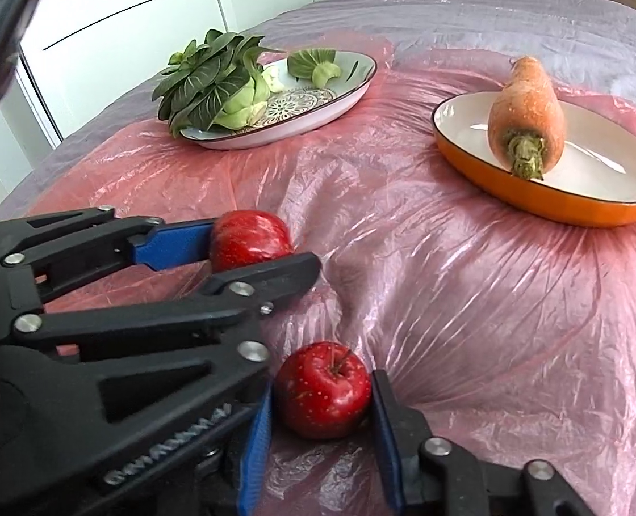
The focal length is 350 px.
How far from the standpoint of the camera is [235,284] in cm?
10.3

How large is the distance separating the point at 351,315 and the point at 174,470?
86mm

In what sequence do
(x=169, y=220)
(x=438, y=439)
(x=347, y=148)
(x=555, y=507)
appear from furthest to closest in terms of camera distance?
(x=347, y=148)
(x=169, y=220)
(x=438, y=439)
(x=555, y=507)

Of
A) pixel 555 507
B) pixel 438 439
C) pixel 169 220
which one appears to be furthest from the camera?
pixel 169 220

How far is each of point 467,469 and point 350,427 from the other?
42 mm

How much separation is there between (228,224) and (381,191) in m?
0.087

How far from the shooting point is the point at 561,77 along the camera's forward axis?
0.281m

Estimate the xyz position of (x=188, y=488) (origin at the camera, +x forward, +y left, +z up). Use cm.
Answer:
(5.6, 2.7, -4.6)

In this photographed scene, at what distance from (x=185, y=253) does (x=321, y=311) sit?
62 mm

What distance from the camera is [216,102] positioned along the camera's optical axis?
0.246 meters

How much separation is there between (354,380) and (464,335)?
46 mm

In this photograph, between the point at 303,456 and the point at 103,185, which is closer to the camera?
the point at 303,456

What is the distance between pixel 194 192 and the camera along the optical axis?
207 millimetres

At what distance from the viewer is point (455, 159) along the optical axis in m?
0.186

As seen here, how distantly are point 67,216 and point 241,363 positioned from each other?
10.7 cm

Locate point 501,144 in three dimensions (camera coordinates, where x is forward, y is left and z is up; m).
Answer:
(0.166, -0.100, 0.065)

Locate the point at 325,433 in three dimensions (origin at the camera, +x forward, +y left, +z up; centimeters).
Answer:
(9.4, -0.2, -5.2)

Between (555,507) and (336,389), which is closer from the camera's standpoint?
(555,507)

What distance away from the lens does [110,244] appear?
0.117m

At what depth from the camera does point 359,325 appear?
0.127 m

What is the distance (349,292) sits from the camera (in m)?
0.139

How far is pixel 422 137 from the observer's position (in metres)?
0.225

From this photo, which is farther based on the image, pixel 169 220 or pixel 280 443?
pixel 169 220
